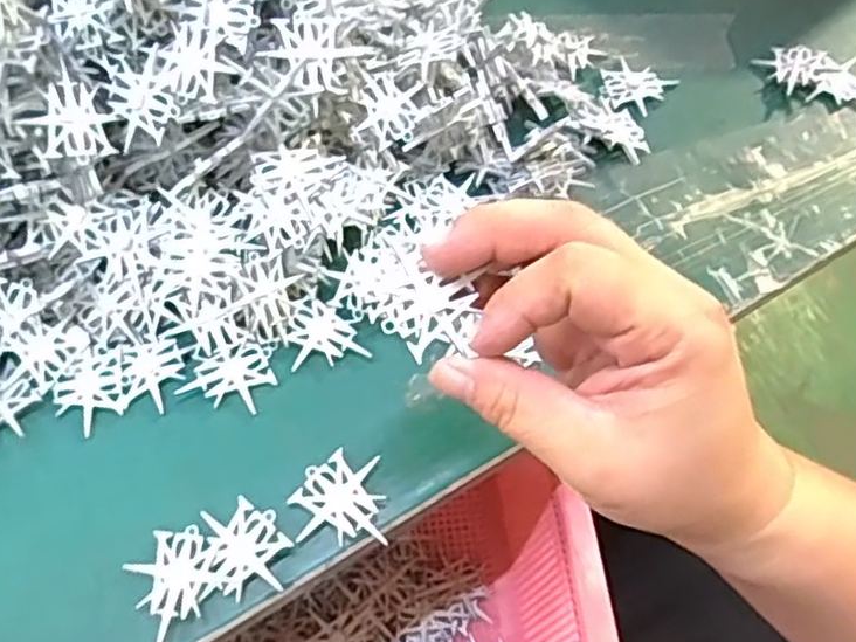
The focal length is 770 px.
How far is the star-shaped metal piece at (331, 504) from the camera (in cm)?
29.6
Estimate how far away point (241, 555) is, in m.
0.28
